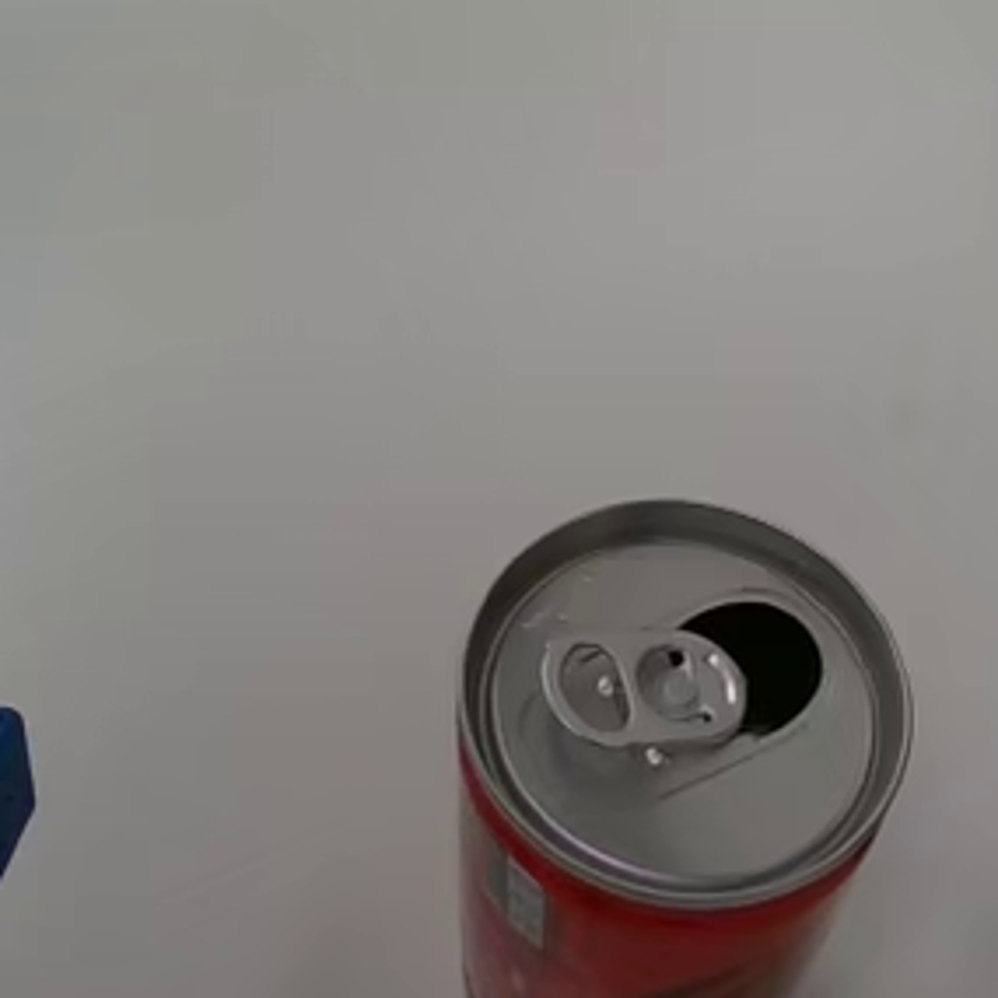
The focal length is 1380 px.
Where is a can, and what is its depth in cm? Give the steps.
Pixel: (663, 772)
Endpoints: (459, 736), (832, 915)
Size in pixels = sqrt((832 - 459)^2 + (915 - 736)^2) = 414 px
Actual size ≈ 4.6 cm
Distance from the camera = focal length * actual size / size in pixels = 1380 * 4.6 / 414 = 15.3 cm
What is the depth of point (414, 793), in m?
0.256
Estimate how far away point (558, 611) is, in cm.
16.4
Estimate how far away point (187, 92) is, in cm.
41.0
